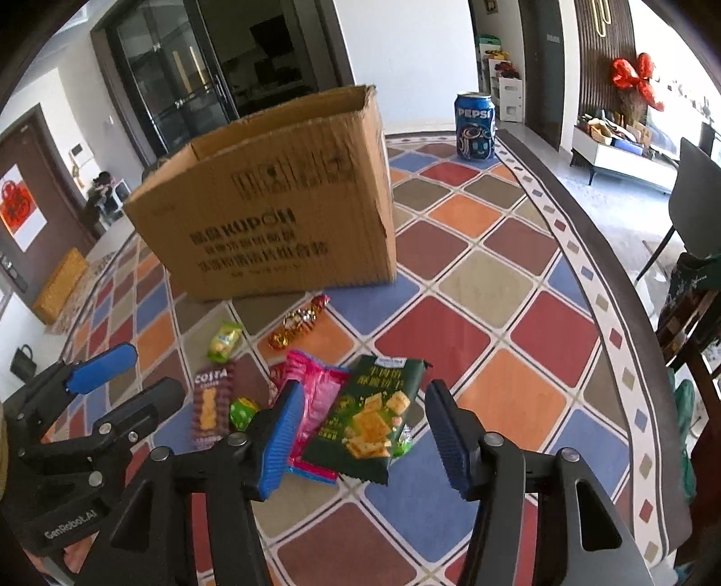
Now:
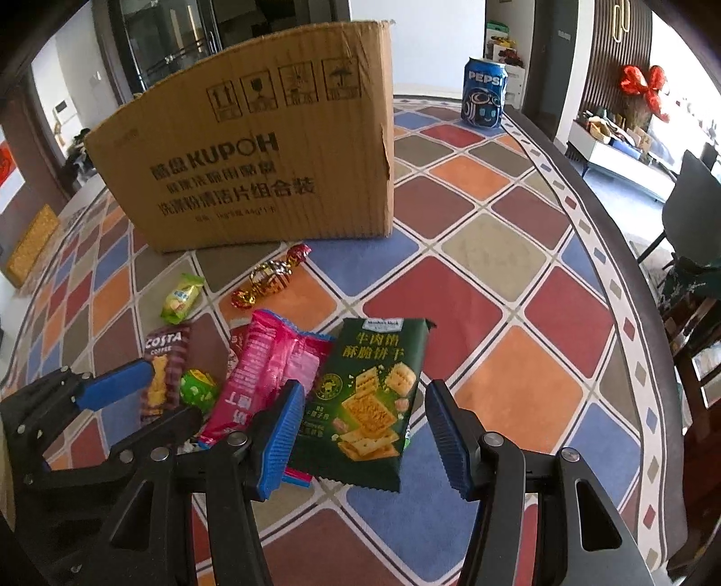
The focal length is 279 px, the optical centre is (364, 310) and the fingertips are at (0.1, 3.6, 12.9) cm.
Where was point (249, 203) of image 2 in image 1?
[277, 262]
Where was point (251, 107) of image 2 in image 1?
[269, 189]
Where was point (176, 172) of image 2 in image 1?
[212, 238]
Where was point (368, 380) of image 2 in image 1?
[374, 402]
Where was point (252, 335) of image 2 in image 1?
[288, 370]
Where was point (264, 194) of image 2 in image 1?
[288, 255]
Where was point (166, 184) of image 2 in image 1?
[204, 248]
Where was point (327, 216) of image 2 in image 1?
[341, 270]
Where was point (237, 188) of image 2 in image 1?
[265, 251]
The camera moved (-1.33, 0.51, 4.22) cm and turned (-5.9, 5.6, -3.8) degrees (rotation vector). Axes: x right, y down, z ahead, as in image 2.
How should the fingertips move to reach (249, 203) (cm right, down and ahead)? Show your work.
Match in image 1: (277, 262)
Lens distortion: too large to triangulate
Depth by eye ≈ 17.1 cm
Right of the camera ≈ -7.9 cm
Down from the camera ≈ -7.4 cm
Offset = (right, down, depth) - fingertips = (-7.9, -7.4, 17.1) - (0.1, 3.6, 12.9) = (-8.0, -11.0, 4.2) cm
Between the fingers? no
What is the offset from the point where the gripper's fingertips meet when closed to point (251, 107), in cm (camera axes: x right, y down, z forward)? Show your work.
Match in image 1: (269, 189)
Lens distortion: too large to triangulate
Depth by eye ≈ 10.9 cm
Right of the camera ≈ -6.0 cm
Down from the camera ≈ -10.7 cm
Offset = (right, down, depth) - fingertips = (-6.0, -10.7, 10.9) - (0.1, 3.6, 12.9) = (-6.1, -14.3, -2.0) cm
Between the fingers? no
